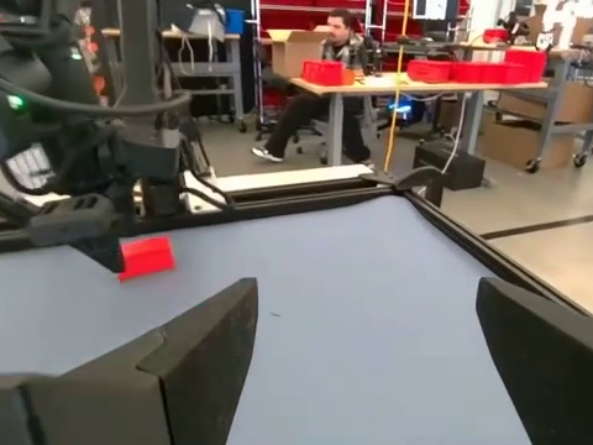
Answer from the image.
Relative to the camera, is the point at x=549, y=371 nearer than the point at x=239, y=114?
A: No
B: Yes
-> B: Yes
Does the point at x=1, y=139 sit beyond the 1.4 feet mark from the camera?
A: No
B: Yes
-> A: No
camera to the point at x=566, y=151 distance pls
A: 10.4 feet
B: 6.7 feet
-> A: 10.4 feet
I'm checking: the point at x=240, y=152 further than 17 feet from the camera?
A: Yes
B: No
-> B: No
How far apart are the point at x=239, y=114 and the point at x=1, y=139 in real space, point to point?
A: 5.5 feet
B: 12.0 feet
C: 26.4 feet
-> B: 12.0 feet
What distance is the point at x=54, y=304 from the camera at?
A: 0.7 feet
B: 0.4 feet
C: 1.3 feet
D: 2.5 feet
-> C: 1.3 feet
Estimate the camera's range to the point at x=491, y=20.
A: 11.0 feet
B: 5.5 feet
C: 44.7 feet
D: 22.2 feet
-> A: 11.0 feet
